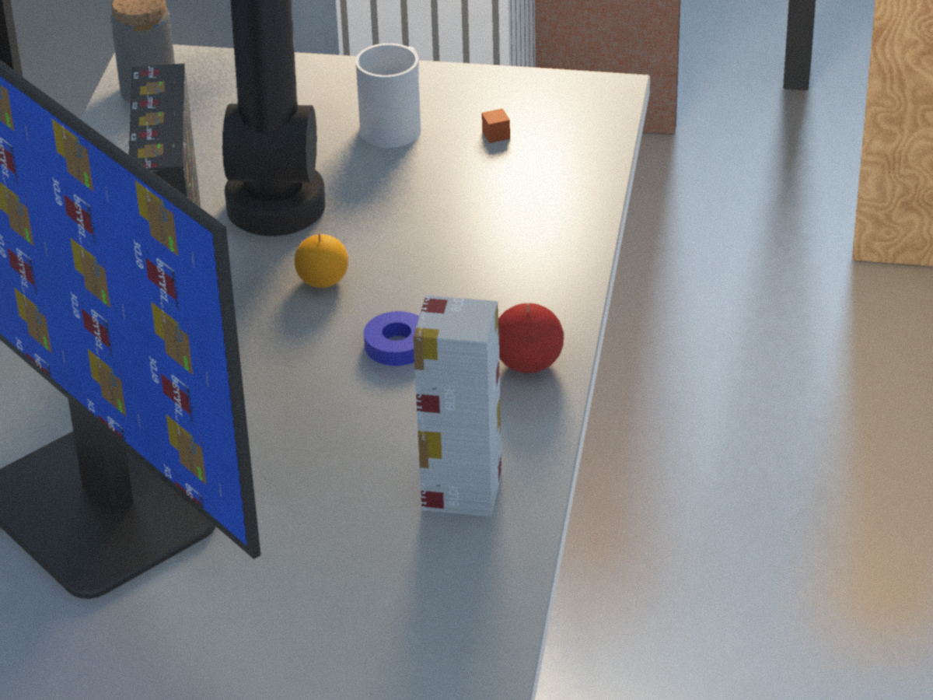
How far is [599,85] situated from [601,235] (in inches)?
12.56

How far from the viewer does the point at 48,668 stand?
2286 mm

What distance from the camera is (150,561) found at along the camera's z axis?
2382 millimetres

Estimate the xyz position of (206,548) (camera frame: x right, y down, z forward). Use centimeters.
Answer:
(-25.6, 19.6, 240.9)

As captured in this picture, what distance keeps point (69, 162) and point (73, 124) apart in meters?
0.051

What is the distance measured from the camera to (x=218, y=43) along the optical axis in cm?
494.6

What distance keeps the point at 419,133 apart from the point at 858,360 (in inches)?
53.82

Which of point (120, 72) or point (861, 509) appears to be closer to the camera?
point (120, 72)

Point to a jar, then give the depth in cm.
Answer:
[140, 37], 297.0 cm

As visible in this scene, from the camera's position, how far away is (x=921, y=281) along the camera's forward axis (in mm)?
4268

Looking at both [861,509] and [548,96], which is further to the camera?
[861,509]

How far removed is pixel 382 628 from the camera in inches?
91.17

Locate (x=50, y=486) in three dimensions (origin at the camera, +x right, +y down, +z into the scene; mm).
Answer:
(-421, 138, 2472)

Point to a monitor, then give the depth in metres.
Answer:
[118,353], 2.224 metres

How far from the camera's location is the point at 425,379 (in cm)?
233.6

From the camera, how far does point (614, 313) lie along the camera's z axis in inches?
166.05

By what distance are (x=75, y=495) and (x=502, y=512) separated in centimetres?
43.1

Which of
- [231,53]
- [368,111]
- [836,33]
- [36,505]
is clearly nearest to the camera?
[36,505]

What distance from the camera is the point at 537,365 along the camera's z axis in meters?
2.579
